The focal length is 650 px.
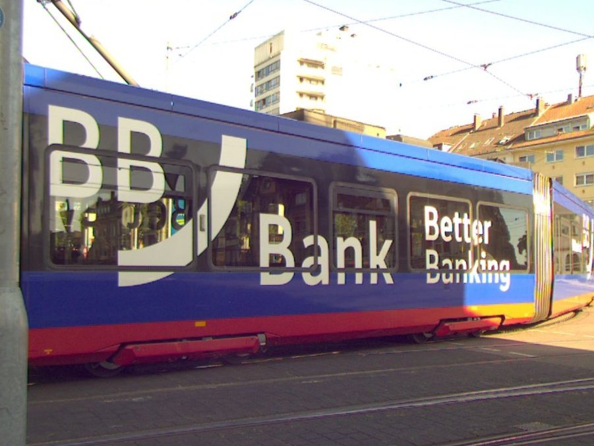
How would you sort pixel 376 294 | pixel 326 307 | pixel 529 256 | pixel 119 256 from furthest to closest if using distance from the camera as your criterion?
pixel 529 256, pixel 376 294, pixel 326 307, pixel 119 256

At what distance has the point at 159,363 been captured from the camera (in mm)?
7983

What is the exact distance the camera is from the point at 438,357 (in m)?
9.25

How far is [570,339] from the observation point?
11.7m

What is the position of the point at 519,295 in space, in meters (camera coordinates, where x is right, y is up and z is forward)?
(4.47, -1.41, 13.14)

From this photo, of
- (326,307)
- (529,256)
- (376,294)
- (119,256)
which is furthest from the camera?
(529,256)

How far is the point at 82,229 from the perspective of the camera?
271 inches

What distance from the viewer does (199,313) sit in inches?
310

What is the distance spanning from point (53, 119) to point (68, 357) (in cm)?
246

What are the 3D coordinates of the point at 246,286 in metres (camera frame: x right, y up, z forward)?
(-0.66, -0.79, 8.37)

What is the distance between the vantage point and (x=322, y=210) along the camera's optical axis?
9.45 meters

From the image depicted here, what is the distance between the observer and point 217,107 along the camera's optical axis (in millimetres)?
8209

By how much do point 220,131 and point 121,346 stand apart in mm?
2833

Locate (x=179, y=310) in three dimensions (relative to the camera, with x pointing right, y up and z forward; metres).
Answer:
(-1.40, -1.00, 7.65)

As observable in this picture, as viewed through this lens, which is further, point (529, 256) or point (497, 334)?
point (529, 256)

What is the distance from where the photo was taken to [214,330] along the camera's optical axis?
26.5 ft

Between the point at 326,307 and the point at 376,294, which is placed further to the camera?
the point at 376,294

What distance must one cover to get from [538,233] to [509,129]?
217 feet

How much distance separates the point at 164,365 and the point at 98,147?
8.90ft

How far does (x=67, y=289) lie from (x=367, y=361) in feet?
13.3

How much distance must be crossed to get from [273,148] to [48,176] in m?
3.06

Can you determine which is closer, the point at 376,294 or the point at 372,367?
the point at 372,367

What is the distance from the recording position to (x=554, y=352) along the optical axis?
994 centimetres
